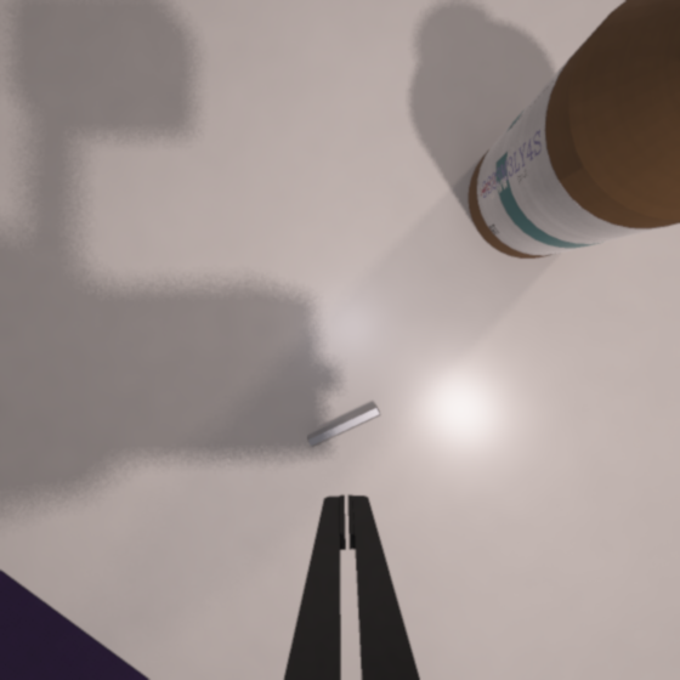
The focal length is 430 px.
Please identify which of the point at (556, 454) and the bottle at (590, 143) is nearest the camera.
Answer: bottle at (590, 143)
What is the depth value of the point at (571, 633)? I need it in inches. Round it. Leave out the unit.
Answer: 9
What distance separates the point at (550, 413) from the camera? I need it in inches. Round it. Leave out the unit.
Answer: 8
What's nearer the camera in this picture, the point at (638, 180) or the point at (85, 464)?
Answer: point at (638, 180)
